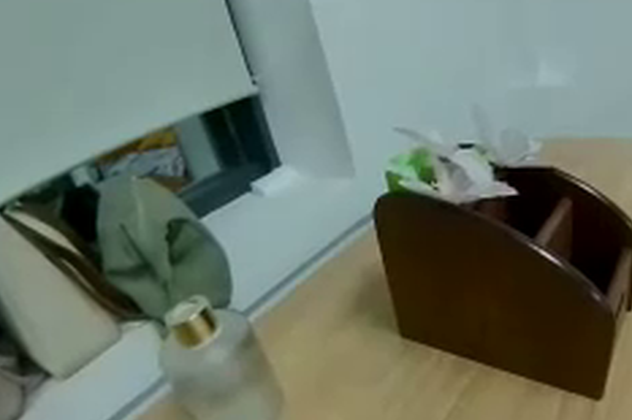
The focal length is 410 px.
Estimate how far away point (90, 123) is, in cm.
65.7
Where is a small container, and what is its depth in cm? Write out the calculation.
Position in the image: (215, 367)
Edge pixels: (174, 393), (262, 350)
Span in the image = √((262 − 174)² + (393 − 350)²) = 98 px
True span ≈ 6.5 cm
Depth = focal length × true span ÷ span in the image = 410 × 6.5 ÷ 98 = 27.2 cm
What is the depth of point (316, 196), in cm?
91.2
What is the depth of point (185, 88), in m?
0.778
